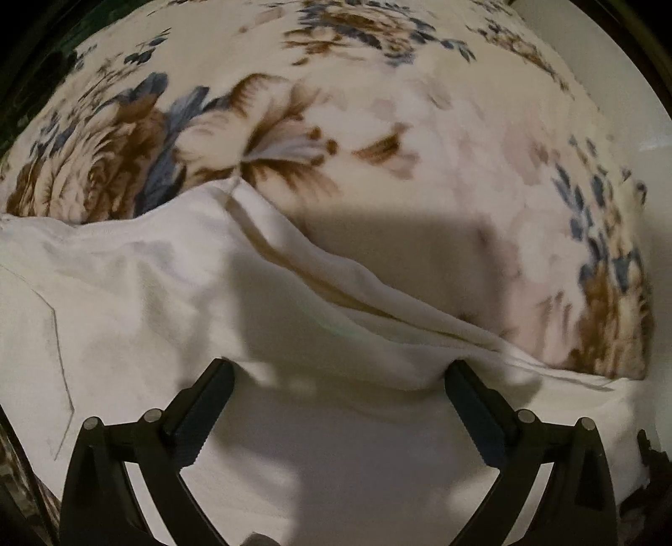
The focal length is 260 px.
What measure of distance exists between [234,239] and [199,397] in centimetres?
6.3

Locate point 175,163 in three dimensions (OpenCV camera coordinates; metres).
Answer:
(-0.089, -0.066, 0.110)

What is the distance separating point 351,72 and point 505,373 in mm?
200

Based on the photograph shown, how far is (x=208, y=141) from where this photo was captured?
112 millimetres

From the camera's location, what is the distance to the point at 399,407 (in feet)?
0.337

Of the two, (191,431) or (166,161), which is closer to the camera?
(191,431)

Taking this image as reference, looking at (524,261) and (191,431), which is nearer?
(191,431)

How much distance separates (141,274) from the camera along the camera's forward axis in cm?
9.7

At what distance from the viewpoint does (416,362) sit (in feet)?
0.333

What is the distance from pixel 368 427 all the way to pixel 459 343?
0.183 ft

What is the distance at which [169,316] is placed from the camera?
100 millimetres

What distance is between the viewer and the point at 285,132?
115mm

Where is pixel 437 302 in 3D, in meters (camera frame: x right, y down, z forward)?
(0.046, 0.009, 0.112)

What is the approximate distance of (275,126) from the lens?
0.379 ft

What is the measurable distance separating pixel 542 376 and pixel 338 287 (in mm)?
123

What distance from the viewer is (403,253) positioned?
113mm

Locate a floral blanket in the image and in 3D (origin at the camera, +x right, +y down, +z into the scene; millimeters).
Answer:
[378, 126], at (22, -86, 120)
